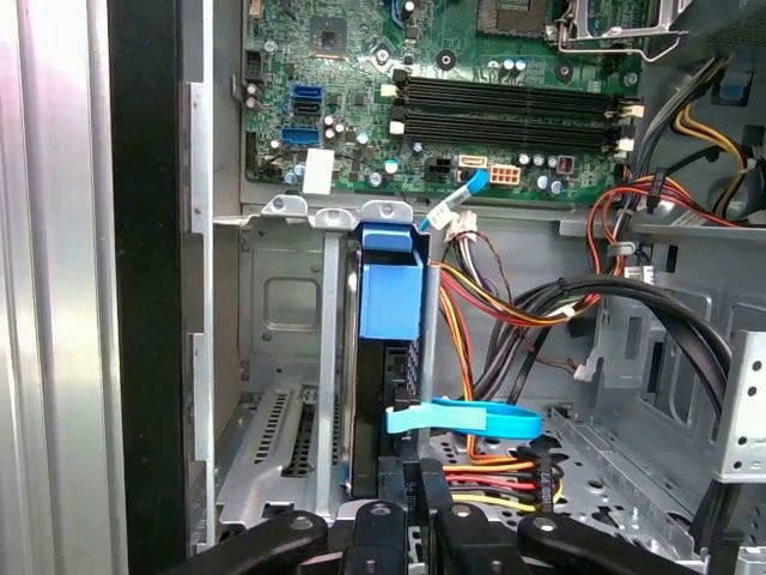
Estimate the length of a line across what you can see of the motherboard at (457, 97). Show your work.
Actual size ≈ 23.7 cm
Edge pixels: (243, 89), (638, 104)
Size in pixels = √((638 − 243)² + (104 − 89)²) = 395 px
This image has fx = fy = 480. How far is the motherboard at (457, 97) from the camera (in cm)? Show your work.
Distance from the camera = focal length × actual size / size in pixels = 480 × 23.7 / 395 = 28.8 cm
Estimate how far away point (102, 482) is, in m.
0.34
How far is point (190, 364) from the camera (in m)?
0.15
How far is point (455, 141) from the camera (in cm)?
29.2
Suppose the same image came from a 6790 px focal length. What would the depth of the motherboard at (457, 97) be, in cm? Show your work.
Distance from the camera = focal length × actual size / size in pixels = 6790 × 23.7 / 395 = 407.4 cm
